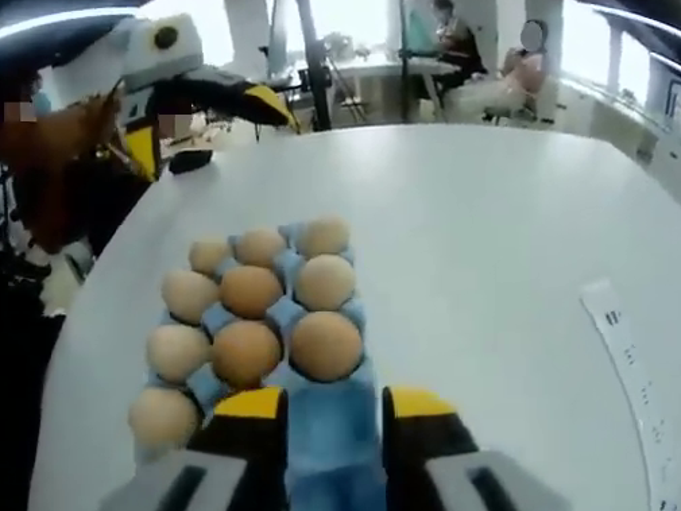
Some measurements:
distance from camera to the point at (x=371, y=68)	1.62m
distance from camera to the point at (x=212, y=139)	3.07m
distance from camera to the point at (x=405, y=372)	0.17m
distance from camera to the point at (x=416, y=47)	1.27m
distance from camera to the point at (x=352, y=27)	2.53m
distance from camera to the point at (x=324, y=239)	0.21m
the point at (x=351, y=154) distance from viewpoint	0.43m
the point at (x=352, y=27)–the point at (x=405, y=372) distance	3.62m
